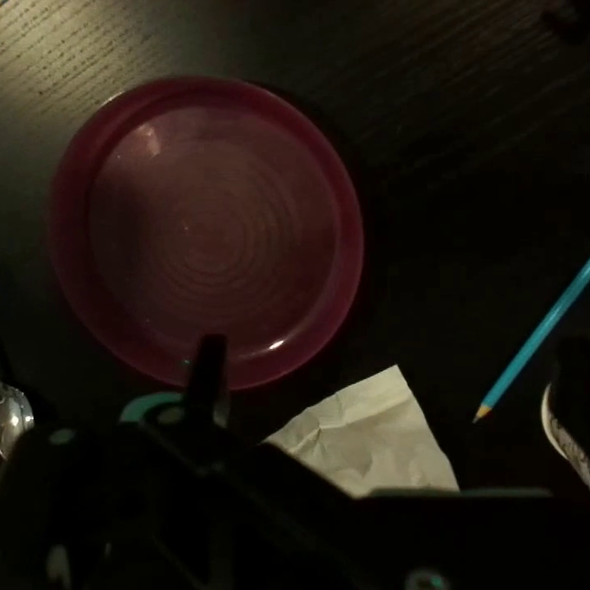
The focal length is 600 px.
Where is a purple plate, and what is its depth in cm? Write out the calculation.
Pixel: (208, 230)
Opposite edges: (49, 224), (363, 241)
Apparent span = √((363 - 49)² + (241 - 224)²) = 314 px
Real span ≈ 18.7 cm
Distance from the camera = focal length · real span / apparent span = 600 · 18.7 / 314 = 35.7 cm
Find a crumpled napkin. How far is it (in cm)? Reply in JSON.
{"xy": [376, 434], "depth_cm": 38.2}
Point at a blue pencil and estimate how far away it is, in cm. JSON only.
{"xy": [572, 296], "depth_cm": 33.7}
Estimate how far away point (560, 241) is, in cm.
33.1
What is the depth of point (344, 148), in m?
0.335
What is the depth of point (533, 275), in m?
0.340
